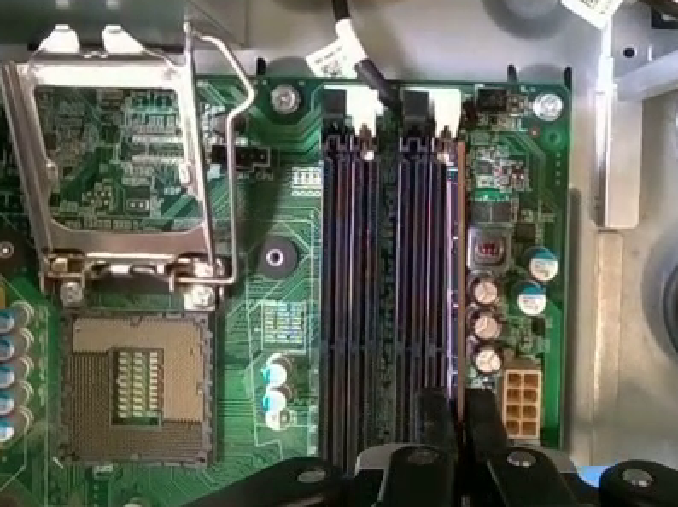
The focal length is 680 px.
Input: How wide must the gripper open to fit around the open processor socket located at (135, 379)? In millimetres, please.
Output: 41
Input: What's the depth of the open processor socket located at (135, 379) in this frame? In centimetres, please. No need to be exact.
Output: 19
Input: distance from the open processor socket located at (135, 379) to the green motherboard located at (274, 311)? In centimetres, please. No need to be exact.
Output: 4
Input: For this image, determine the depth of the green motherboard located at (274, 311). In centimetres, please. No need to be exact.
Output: 19
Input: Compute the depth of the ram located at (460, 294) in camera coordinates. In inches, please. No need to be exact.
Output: 7
